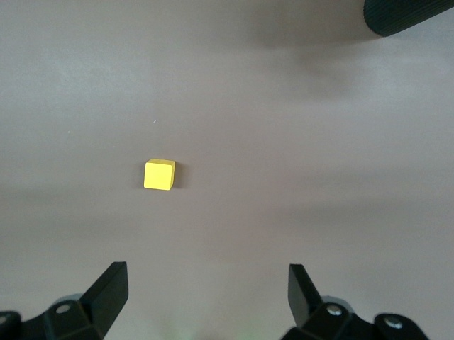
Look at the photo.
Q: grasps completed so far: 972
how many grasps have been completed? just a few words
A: 972 grasps
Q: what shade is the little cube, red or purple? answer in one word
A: yellow
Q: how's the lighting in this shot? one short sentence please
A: the lighting is soft and a bit dim, with faint shadows on the surface.
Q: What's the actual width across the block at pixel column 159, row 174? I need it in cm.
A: 5.5
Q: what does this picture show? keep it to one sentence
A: a small yellow cube sits on a plain greyish surface, with black gripper fingers at the bottom and a dark rounded object in the top right corner.
